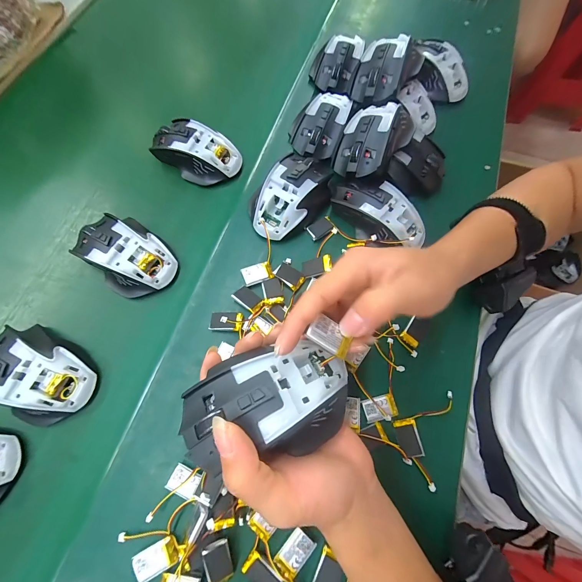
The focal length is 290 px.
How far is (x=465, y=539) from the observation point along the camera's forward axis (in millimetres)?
213

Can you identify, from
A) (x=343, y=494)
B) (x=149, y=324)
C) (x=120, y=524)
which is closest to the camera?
(x=343, y=494)

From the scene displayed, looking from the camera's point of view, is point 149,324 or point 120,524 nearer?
point 120,524

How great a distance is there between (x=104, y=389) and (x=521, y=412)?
42.1 centimetres

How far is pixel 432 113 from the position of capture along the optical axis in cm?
39.0

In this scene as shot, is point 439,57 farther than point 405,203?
Yes

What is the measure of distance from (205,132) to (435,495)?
0.450 m

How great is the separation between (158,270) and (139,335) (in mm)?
72

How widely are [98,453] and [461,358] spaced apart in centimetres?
36.1

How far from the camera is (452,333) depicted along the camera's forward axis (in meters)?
0.302

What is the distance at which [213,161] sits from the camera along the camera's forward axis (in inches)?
13.99

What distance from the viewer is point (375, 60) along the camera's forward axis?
0.346m

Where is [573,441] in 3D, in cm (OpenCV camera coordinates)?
(24.3, 12.9, 25.1)

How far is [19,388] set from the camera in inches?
10.14

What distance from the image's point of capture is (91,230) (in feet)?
1.024

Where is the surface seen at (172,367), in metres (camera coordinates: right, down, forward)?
(-0.116, 0.075, 0.286)

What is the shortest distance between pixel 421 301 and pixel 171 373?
0.772ft

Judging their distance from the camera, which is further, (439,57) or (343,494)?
(439,57)

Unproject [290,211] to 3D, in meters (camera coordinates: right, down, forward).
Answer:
(-0.001, -0.087, 0.319)

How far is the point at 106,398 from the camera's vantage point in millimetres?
285

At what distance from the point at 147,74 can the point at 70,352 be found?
1312mm

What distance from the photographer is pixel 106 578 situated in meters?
0.232

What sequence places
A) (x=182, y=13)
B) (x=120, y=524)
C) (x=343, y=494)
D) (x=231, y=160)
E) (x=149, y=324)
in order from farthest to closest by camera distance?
(x=182, y=13) → (x=231, y=160) → (x=149, y=324) → (x=120, y=524) → (x=343, y=494)
